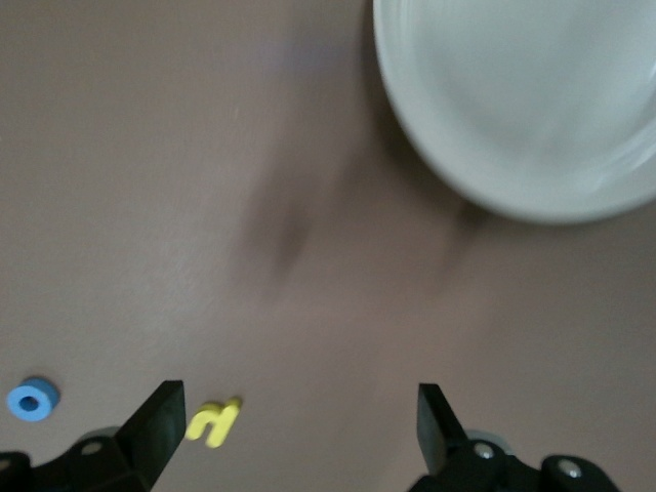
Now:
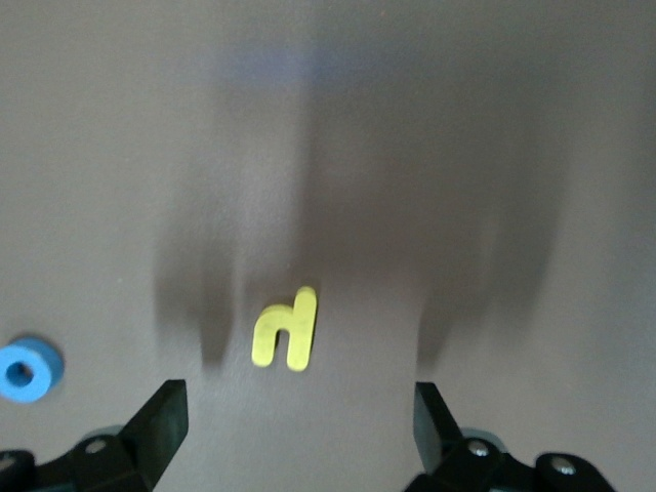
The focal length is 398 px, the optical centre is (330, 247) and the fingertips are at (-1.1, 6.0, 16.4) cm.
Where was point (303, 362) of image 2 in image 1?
[219, 443]
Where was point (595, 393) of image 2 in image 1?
out of view
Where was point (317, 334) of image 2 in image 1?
[232, 428]
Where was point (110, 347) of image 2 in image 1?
[94, 395]
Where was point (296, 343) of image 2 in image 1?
[217, 432]
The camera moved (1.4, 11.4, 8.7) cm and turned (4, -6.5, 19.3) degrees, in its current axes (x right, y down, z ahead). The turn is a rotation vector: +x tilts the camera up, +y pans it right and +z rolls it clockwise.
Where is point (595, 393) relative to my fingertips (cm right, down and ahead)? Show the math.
In image 1: out of view, so can't triangulate
Depth: about 17.4 cm
Right of the camera: about 11.7 cm
Down from the camera: about 6.5 cm
From the fingertips = (right, down, depth) - fingertips = (11.7, 6.5, 17.4) - (-1.1, 6.0, 16.4) = (12.8, 0.5, 1.0) cm
Is that point where the fingertips would close? no
